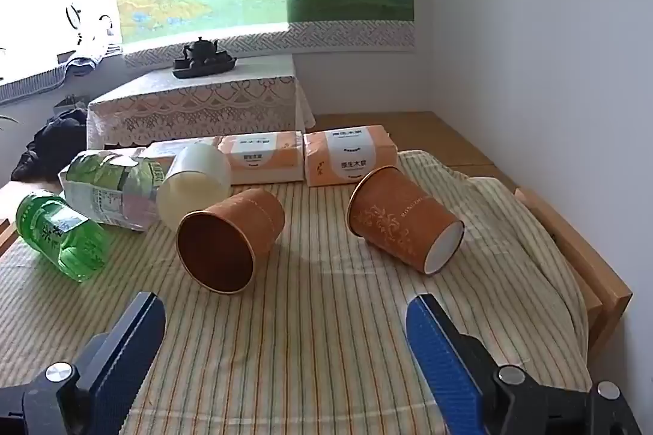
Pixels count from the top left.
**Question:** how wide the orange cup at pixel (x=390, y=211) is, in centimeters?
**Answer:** 6.0 cm

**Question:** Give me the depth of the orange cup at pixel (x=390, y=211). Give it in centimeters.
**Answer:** 29.7 cm

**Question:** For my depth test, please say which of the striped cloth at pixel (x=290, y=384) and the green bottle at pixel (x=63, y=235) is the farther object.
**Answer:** The green bottle

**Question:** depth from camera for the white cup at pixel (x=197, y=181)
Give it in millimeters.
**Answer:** 352 mm

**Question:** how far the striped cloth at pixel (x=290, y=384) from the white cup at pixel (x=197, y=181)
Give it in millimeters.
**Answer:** 210 mm

